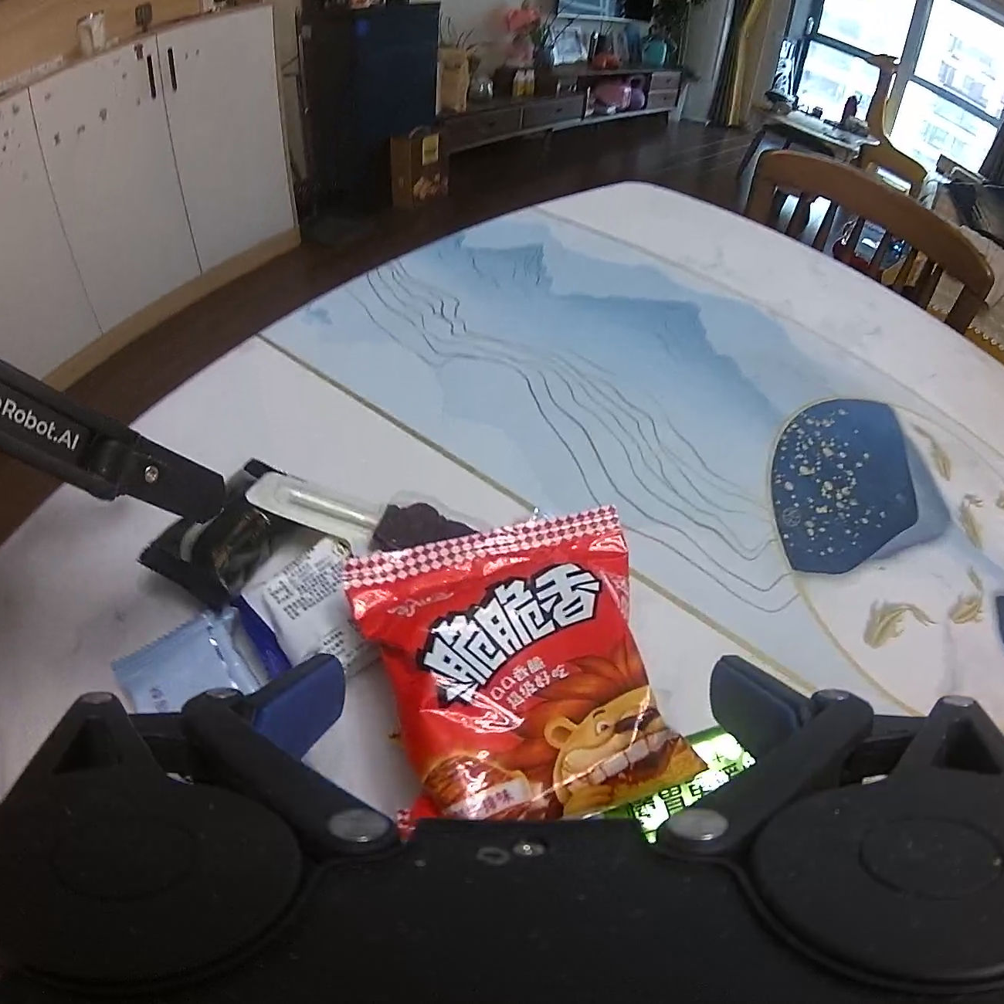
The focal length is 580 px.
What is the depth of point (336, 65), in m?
1.464
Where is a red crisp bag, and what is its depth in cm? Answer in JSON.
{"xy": [527, 709], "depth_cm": 16.6}
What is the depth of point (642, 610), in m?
0.246
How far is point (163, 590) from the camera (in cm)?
22.8
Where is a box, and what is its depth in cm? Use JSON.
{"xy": [419, 158], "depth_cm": 188.8}
